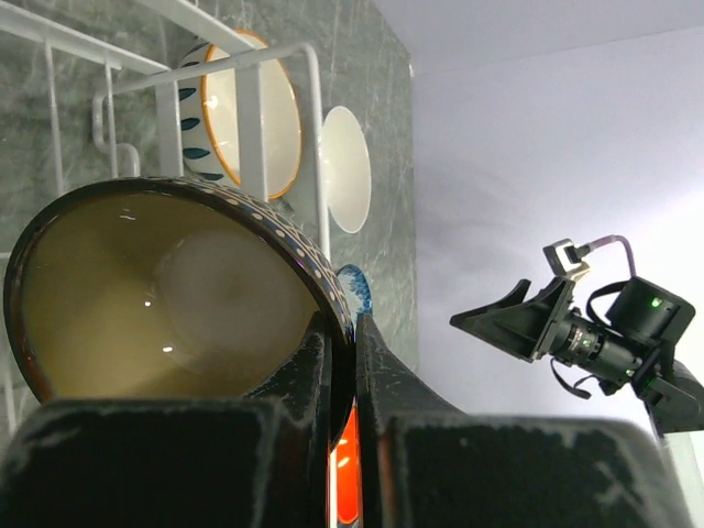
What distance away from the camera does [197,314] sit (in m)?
0.169

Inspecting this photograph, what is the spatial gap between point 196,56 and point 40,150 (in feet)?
0.331

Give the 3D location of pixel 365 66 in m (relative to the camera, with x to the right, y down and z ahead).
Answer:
(0.022, -0.292, 0.625)

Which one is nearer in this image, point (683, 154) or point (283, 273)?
point (283, 273)

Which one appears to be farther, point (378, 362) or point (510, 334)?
point (510, 334)

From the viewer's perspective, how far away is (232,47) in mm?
191

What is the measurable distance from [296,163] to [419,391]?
0.289 m

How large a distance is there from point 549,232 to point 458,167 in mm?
220

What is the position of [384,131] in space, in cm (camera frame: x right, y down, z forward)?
(5.5, -22.1, 70.3)

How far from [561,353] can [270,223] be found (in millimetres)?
484

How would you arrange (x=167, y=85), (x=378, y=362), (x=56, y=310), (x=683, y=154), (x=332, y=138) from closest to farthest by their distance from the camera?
1. (x=378, y=362)
2. (x=56, y=310)
3. (x=167, y=85)
4. (x=332, y=138)
5. (x=683, y=154)

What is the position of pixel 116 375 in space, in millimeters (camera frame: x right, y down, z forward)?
(-86, 40, 156)

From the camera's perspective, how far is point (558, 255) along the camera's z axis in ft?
1.717

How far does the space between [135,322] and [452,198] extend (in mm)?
799

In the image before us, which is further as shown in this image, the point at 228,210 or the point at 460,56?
the point at 460,56

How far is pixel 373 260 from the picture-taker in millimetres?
647

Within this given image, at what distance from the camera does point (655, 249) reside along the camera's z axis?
2.470 feet

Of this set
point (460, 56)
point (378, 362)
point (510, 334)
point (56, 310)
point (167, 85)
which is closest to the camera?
point (378, 362)

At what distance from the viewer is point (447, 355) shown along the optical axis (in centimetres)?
90.9

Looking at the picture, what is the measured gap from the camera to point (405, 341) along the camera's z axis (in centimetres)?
80.1

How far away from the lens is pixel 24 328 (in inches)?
5.43

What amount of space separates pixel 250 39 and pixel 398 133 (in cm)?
52.0

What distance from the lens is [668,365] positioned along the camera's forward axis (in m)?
0.473
